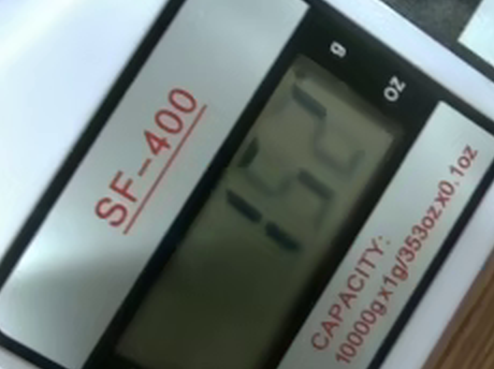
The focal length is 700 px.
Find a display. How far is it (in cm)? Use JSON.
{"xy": [215, 320], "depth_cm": 10.4}
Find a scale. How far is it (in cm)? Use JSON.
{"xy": [160, 170], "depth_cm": 10.1}
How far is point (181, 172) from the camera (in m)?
0.10
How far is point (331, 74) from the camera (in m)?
0.10
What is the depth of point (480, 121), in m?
0.11
